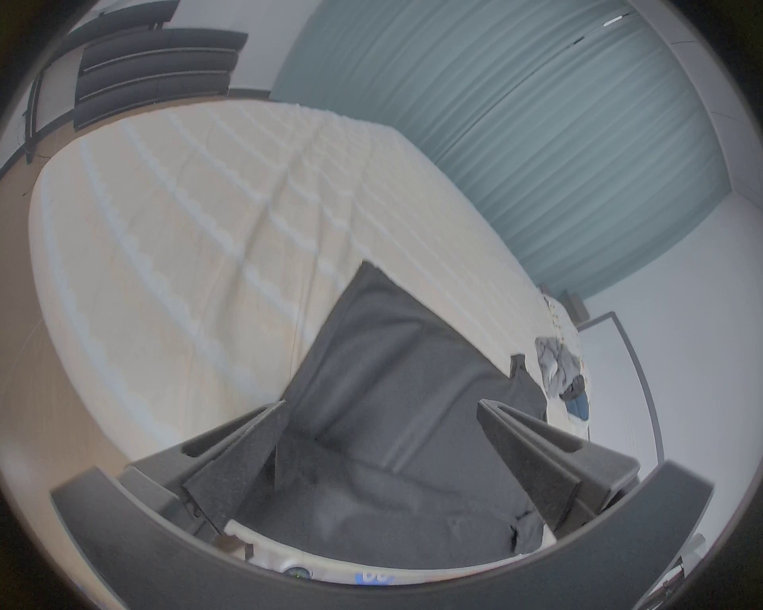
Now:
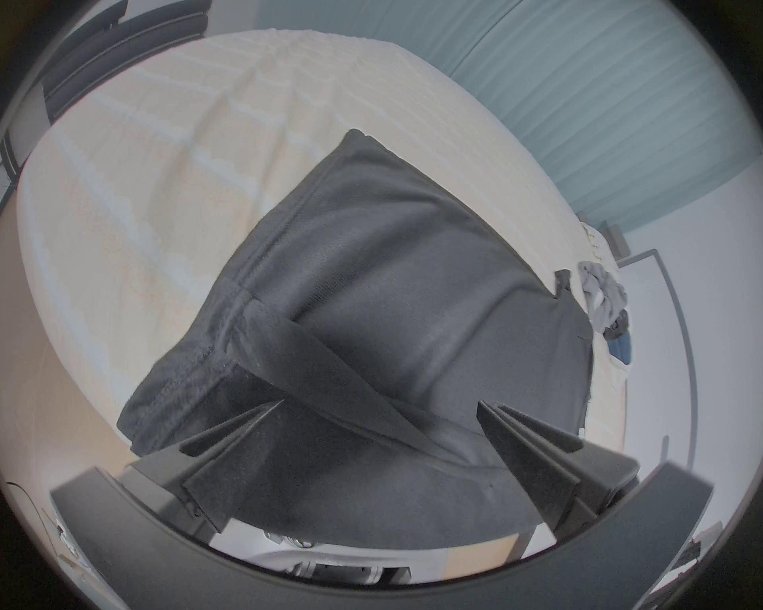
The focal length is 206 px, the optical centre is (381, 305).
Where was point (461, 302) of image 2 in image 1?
[434, 397]
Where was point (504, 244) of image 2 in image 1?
[468, 344]
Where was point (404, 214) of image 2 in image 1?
[399, 335]
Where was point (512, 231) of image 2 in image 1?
[476, 327]
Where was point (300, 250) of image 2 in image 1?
[334, 370]
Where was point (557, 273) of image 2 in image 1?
[512, 357]
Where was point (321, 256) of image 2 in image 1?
[347, 374]
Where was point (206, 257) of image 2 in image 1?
[268, 371]
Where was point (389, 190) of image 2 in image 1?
[389, 316]
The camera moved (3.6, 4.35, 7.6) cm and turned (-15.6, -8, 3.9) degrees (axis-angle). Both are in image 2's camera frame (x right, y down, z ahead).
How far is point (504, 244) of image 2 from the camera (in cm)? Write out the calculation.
Match in image 1: (468, 344)
Lens distortion: too large to triangulate
Estimated depth ≈ 23.0 cm
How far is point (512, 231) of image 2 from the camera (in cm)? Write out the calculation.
Match in image 1: (476, 327)
Lens distortion: too large to triangulate
Estimated depth ≈ 27.7 cm
